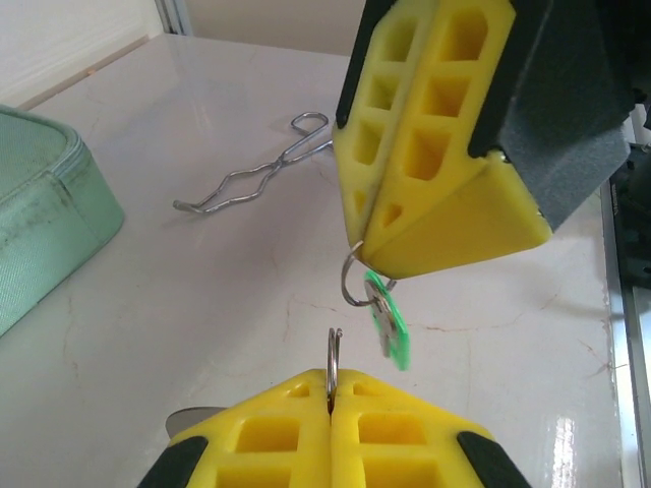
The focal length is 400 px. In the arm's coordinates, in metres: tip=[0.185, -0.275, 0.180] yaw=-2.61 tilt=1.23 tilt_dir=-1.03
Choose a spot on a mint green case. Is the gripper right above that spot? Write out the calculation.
Mint green case: at (59, 208)
Going straight down, the gripper lands: below the picture
Gap right in the picture ≈ -0.213 m
Gap up in the picture ≈ 0.194 m
Picture right, in the arm's axes = (cos(yaw), sin(yaw)) = (cos(-2.61), sin(-2.61)) = (-0.862, -0.507)
Picture up, in the arm's axes = (-sin(yaw), cos(yaw)) = (0.507, -0.862)
Move = gap right * picture right + gap up * picture up = -0.213 * (-0.862, -0.507) + 0.194 * (0.507, -0.862) = (0.282, -0.059) m
Target = tip + move = (0.185, -0.275) + (0.282, -0.059) = (0.467, -0.334) m
Distance to move = sqrt(0.282^2 + (-0.059)^2) = 0.288 m
Lined up (within 0.02 m)? 0.288 >= 0.02, so no
